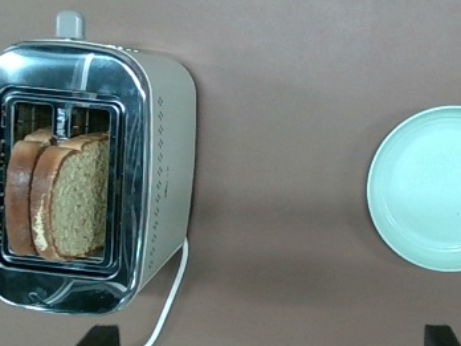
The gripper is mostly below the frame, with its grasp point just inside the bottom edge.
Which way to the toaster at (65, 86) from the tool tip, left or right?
left

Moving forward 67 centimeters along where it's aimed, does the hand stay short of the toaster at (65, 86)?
nope

